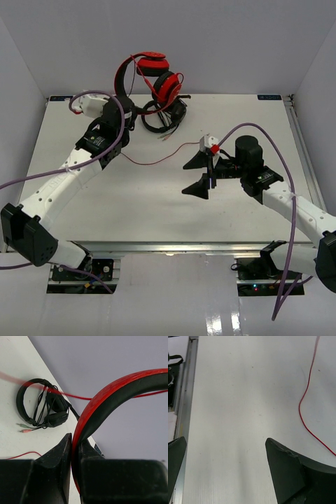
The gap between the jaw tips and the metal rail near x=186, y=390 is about three hundred ninety-five millimetres.
